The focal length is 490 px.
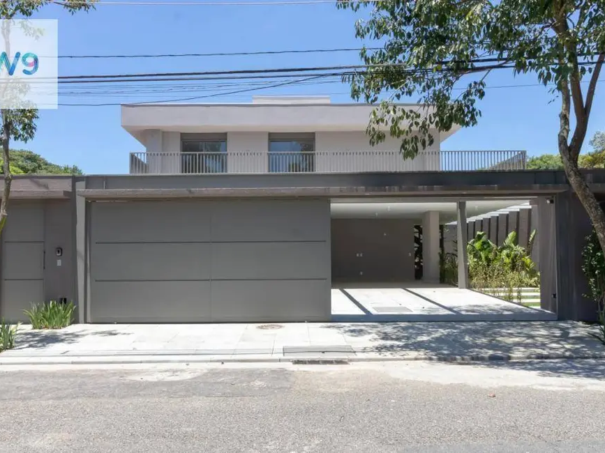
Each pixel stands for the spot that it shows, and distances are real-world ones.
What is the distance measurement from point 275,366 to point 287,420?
284 centimetres

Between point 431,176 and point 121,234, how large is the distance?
7.90 metres

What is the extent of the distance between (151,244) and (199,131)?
28.7 ft

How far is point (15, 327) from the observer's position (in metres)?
11.1

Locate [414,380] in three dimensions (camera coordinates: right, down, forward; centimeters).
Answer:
(165, 226, 722)

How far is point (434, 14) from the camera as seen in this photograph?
8849mm

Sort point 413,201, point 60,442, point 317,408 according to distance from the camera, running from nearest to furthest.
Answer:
point 60,442, point 317,408, point 413,201

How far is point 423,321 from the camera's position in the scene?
477 inches

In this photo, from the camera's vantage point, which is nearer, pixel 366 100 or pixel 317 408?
pixel 317 408

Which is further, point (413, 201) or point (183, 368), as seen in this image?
point (413, 201)

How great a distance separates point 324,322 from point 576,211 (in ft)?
22.0

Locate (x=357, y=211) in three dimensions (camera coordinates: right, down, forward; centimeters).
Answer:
(233, -64, 2078)

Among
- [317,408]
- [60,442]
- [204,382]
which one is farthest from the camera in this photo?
[204,382]

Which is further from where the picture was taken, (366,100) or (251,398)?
(366,100)

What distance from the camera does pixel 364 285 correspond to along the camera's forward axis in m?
22.5

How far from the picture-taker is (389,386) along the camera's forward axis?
6859 millimetres

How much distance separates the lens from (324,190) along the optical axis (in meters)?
11.9

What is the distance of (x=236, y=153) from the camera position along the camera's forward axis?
54.5 ft

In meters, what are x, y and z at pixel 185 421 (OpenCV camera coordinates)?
(-1.30, 2.16, 5.40)

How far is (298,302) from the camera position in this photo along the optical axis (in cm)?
1229

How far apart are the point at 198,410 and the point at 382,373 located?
3070mm

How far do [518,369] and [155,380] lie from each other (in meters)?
5.65

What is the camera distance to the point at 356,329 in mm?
11227
